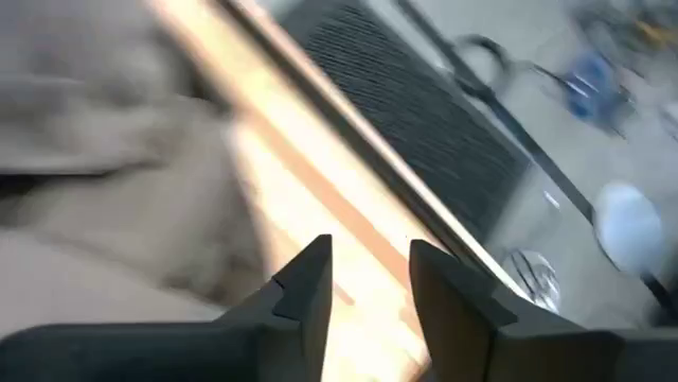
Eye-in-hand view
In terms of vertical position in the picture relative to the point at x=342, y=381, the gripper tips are further up.
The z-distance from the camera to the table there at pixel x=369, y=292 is 44.3 centimetres.
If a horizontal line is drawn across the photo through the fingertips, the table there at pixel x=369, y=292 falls below it.
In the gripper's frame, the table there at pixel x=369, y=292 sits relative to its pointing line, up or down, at 21.9 centimetres down.
